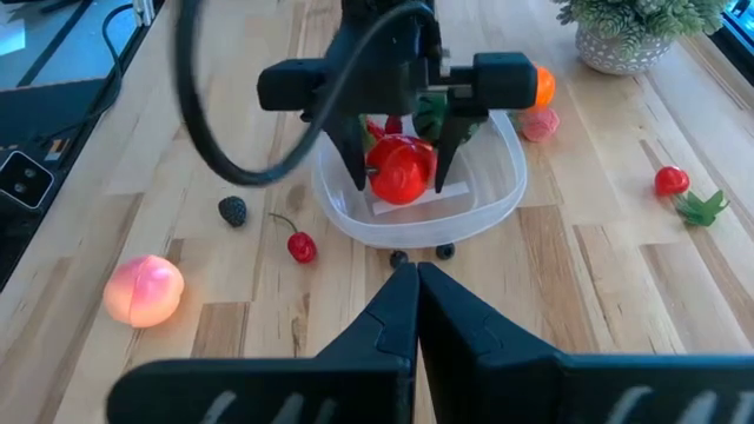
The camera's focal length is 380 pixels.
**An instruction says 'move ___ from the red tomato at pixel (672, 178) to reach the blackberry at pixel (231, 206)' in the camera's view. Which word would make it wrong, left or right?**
Right

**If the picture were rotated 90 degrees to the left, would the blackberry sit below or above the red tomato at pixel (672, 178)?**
Below

